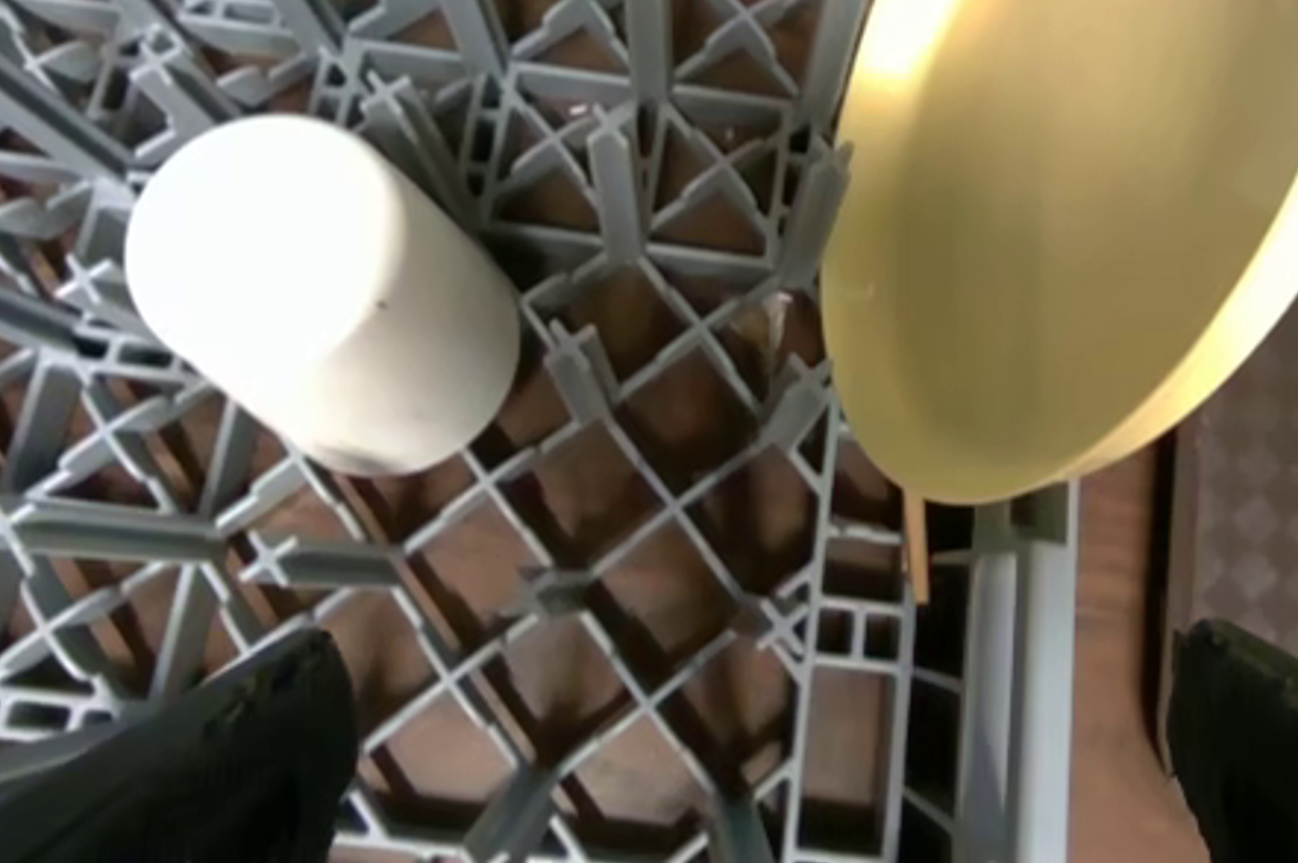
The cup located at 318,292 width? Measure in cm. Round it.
6 cm
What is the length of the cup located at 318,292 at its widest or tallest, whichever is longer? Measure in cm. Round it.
10 cm
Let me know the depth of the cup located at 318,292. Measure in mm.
192 mm
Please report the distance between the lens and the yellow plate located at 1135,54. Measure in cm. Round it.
20 cm
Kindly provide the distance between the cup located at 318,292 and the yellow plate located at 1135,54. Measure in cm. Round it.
18 cm
